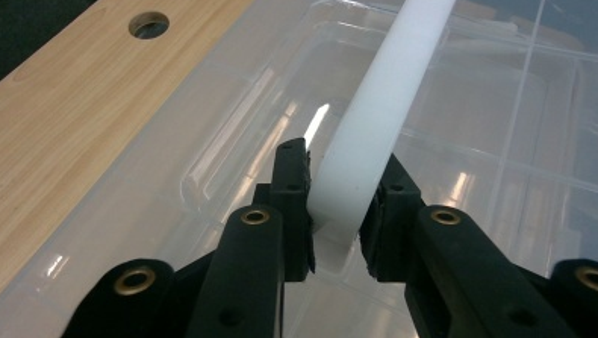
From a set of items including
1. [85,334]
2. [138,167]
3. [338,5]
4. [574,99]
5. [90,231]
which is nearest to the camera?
[85,334]

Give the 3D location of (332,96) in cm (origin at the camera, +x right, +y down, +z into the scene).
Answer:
(3.8, -8.2, 37.2)

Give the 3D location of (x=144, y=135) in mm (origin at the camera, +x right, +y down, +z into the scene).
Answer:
(-160, -35, 344)

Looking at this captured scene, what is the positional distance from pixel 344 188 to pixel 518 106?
0.36 metres

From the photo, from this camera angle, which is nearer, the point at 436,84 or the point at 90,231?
the point at 90,231

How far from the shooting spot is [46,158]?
32.8 centimetres

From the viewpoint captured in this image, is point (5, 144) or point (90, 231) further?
point (5, 144)

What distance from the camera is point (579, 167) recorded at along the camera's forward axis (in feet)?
1.05

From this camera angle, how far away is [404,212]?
0.272 feet

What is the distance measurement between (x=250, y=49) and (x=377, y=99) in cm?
34.1

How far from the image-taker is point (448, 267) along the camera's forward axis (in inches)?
2.40

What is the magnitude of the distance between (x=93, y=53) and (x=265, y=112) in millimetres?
221

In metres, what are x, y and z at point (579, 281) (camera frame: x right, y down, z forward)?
(0.052, 0.021, 0.060)

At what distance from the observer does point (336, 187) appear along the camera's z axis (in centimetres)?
8.6

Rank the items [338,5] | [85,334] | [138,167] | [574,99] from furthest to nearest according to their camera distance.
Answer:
[338,5], [574,99], [138,167], [85,334]

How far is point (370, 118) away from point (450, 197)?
0.826ft

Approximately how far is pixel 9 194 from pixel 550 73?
0.58 m

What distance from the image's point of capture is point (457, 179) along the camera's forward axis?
314mm

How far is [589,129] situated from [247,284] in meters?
0.43

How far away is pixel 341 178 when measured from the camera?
0.09 metres

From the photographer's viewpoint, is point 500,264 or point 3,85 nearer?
point 500,264

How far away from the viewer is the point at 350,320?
0.889ft

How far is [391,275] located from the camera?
8.8cm
